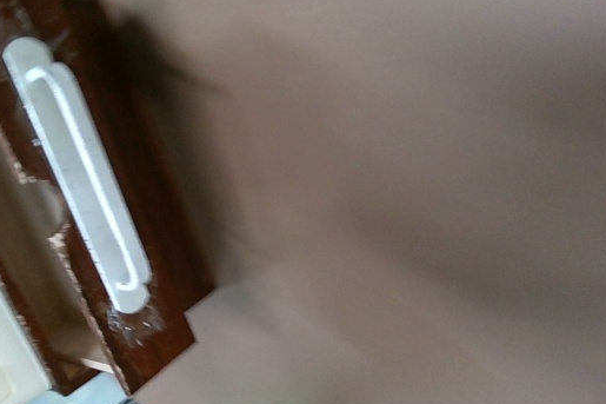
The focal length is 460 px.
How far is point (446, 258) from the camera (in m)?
0.350
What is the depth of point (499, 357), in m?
0.360
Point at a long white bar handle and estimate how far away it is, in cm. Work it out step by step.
Pixel: (78, 177)
Opposite edges: (26, 38), (142, 307)
Size in pixels = √((142 − 26)² + (307 − 38)²) = 293 px
True size ≈ 20.4 cm
Depth = focal length × true size ÷ size in pixels = 460 × 20.4 ÷ 293 = 32.0 cm
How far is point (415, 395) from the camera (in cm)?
44.1
